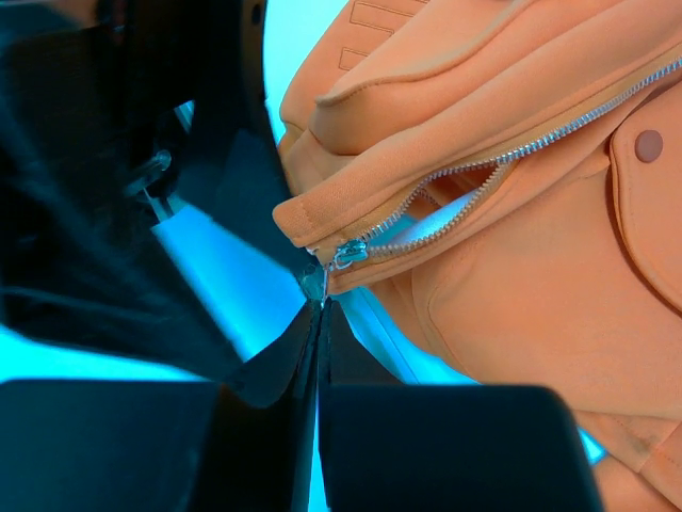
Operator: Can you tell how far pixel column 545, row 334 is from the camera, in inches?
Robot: about 9.0 inches
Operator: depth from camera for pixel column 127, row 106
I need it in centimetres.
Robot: about 13.7 centimetres
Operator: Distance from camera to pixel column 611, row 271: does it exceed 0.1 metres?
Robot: yes
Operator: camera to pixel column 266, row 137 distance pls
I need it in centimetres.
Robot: about 17.4 centimetres
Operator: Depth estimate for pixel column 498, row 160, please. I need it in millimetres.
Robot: about 158 millimetres
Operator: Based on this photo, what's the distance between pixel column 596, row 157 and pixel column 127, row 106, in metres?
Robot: about 0.219 metres
